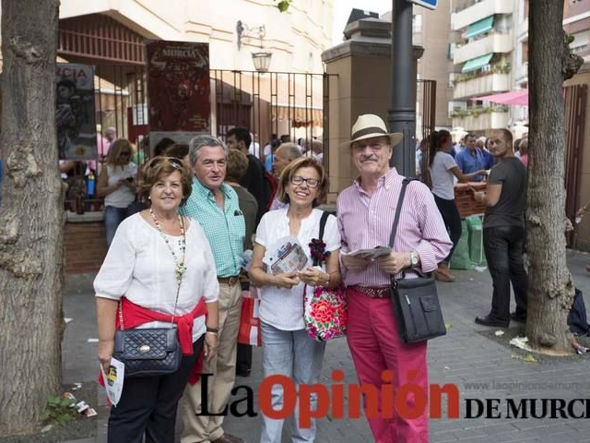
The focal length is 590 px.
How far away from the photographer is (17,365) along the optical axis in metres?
3.84

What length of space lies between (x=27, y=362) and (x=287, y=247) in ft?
6.43

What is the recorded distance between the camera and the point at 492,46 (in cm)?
4349

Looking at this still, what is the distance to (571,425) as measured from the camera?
3.98 m

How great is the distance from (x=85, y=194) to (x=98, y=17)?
8.92 m

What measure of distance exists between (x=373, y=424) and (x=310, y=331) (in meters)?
0.71

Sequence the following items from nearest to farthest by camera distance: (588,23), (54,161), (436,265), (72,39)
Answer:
(436,265), (54,161), (72,39), (588,23)

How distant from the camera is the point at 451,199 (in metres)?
8.15

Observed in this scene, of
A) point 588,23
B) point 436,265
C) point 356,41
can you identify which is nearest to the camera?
point 436,265

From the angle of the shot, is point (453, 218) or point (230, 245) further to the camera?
point (453, 218)

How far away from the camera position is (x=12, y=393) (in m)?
3.83

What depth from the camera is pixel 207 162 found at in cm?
357

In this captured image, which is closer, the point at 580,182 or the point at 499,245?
the point at 499,245

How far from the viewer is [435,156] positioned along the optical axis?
8.30 meters

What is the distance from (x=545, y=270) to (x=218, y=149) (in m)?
3.39

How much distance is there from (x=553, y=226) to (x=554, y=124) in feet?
3.04

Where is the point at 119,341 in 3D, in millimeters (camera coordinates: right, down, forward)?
(-851, 583, 2869)

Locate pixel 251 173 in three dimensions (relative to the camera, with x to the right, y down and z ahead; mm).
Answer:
(-449, -496, 6069)

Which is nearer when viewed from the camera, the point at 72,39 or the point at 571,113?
the point at 571,113

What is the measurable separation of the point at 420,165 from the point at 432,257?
21.2 feet

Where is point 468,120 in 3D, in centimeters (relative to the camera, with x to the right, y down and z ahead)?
(1205, -700, 4094)

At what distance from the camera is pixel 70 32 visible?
14456 millimetres

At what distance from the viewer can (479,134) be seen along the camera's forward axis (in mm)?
39224
